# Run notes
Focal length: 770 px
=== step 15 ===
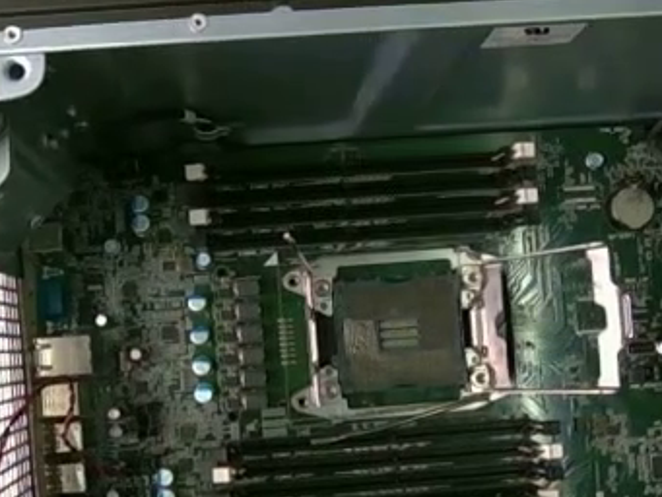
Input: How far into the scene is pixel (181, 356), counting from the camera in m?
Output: 0.344 m, roughly.
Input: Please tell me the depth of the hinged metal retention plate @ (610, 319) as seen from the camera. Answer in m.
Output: That's 0.316 m.
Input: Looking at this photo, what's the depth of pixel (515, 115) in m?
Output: Roughly 0.360 m.
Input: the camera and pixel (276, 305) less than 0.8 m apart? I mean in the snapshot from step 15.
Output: yes
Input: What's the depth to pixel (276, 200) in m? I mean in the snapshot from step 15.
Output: That's 0.358 m.
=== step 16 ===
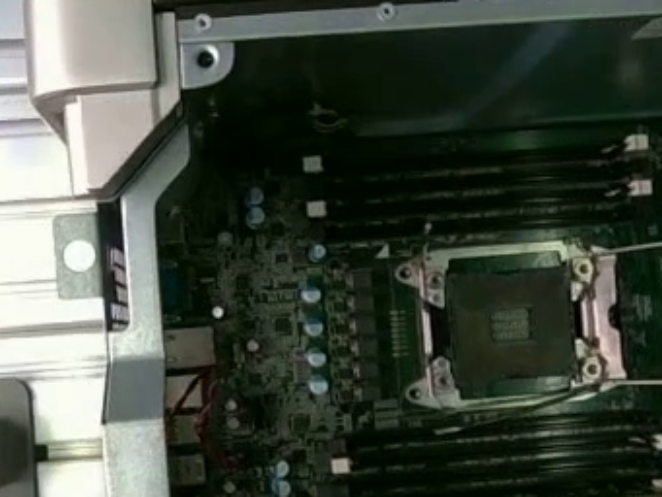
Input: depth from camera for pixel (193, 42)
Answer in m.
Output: I'd estimate 0.213 m.
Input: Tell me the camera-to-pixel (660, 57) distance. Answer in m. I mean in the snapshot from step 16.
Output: Maybe 0.297 m.
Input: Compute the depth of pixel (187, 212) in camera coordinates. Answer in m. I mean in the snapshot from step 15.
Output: I'd say 0.350 m.
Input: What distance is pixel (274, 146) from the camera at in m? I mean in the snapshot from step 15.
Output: The depth is 0.361 m.
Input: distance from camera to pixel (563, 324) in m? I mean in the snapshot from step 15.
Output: Looks like 0.369 m.
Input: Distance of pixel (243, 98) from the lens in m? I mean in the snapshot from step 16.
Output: It's roughly 0.292 m from the lens.
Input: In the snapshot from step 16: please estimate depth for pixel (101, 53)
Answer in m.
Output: Maybe 0.207 m.
